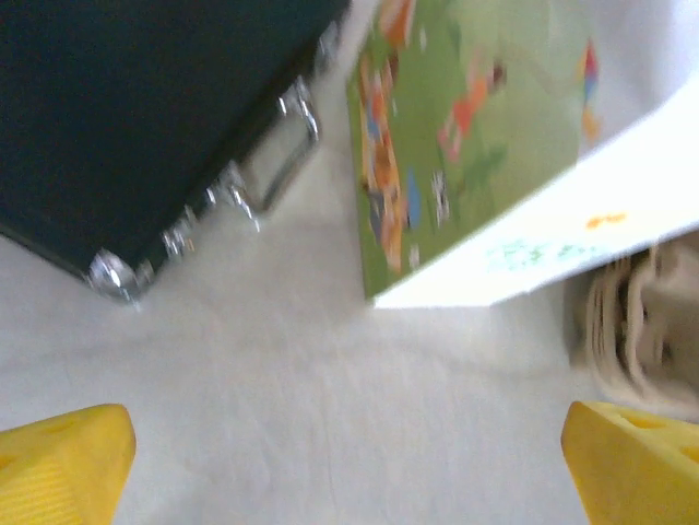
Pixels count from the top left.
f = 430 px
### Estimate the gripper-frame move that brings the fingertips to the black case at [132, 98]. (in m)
0.128 meters to the left, 0.049 meters up and 0.209 meters forward

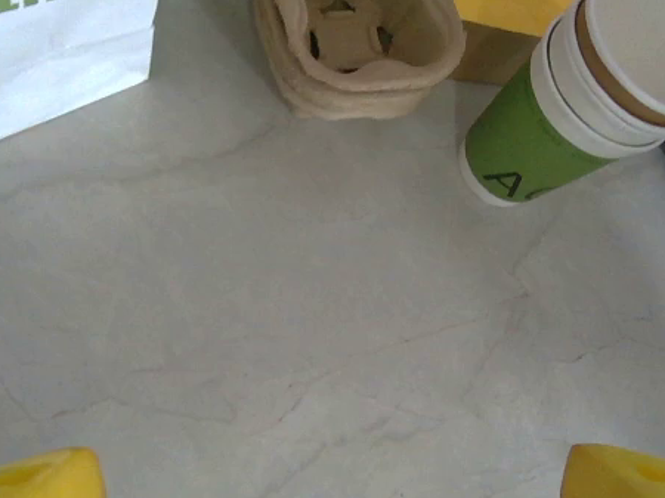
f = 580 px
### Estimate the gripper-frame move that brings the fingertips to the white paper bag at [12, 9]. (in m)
0.126 meters to the left, 0.061 meters up and 0.182 meters forward

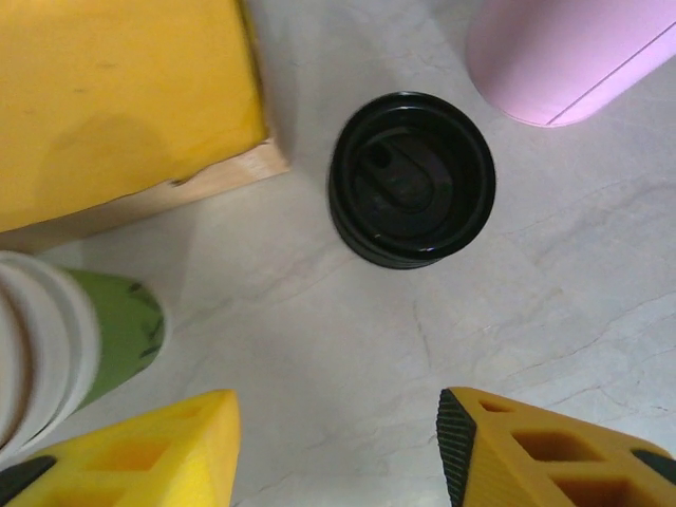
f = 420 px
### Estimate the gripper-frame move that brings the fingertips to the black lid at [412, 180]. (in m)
0.043 meters to the right, 0.006 meters up and 0.163 meters forward

